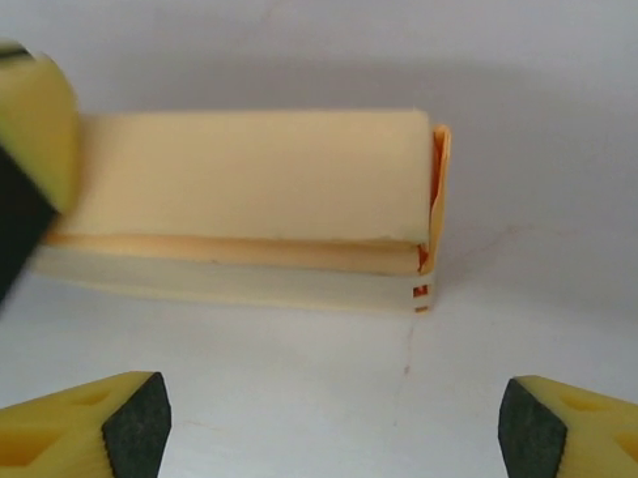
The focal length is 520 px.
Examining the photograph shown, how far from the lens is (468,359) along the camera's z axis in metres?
0.219

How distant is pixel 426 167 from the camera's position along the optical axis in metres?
0.133

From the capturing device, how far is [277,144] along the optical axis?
0.139 m

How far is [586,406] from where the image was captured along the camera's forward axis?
7.8 centimetres

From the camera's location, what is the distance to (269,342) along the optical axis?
23.7cm

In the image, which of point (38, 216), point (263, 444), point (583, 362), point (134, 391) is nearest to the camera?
point (134, 391)

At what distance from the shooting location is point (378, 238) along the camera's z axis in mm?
130

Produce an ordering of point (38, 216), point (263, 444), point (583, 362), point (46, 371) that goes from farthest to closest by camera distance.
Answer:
1. point (46, 371)
2. point (263, 444)
3. point (583, 362)
4. point (38, 216)

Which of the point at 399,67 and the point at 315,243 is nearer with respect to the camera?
the point at 315,243

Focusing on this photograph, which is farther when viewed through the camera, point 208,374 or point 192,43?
point 192,43

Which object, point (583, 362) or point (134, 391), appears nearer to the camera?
point (134, 391)

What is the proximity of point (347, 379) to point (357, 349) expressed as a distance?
0.045ft

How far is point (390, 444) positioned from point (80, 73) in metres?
0.251

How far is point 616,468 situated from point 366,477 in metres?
0.175

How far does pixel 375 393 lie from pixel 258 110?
0.147 m

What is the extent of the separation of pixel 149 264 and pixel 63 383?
0.135 m

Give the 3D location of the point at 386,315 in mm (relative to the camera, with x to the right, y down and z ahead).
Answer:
(30, 34, 229)

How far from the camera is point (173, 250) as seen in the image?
0.142m

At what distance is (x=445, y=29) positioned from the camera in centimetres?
24.6

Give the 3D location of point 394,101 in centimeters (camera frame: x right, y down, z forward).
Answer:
(3.6, -6.7, 24.5)

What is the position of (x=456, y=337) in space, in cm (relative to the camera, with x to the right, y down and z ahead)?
(5.9, 4.2, 22.2)

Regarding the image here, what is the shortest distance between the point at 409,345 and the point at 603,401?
0.147m

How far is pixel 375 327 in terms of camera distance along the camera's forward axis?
22.9 cm
